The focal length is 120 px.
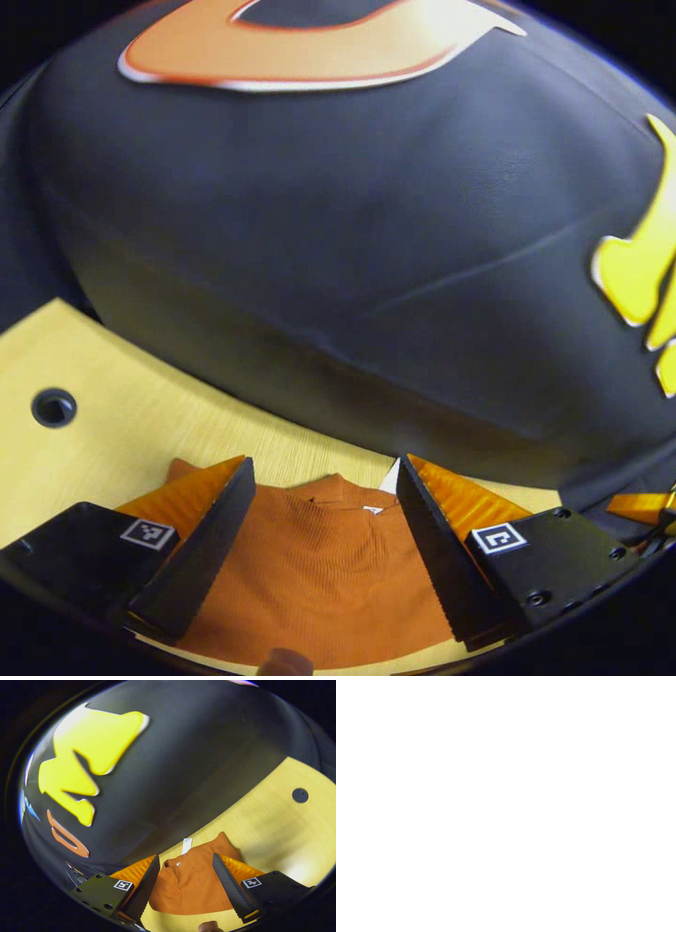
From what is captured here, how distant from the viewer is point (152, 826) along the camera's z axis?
1.170ft

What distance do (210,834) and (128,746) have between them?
0.403 meters

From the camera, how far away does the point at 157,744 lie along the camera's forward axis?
0.189 metres

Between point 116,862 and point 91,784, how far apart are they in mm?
598

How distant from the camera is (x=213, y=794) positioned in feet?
0.982

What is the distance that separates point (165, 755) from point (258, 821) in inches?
13.08

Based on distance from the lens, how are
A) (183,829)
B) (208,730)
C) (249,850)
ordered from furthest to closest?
(183,829) → (249,850) → (208,730)

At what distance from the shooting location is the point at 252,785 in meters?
0.310

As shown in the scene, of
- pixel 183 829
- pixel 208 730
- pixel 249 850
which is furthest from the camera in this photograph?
pixel 183 829

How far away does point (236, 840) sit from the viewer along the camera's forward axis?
0.289 m

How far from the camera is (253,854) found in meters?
0.219

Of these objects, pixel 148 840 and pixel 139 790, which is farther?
pixel 148 840

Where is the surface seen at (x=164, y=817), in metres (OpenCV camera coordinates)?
(-0.010, 0.040, 0.335)

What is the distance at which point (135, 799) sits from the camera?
0.273 metres

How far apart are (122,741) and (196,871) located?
1.518 feet

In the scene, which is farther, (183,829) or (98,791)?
(183,829)

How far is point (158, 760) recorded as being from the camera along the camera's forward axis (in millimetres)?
213

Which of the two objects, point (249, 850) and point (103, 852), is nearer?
point (249, 850)

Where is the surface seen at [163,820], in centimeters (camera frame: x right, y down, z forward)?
(-1.4, 4.8, 34.1)

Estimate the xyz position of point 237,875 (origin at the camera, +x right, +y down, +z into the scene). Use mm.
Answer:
(61, 74, 70)

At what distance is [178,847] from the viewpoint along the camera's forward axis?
0.483m

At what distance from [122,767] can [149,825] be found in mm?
217

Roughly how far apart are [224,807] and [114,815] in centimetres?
36.5
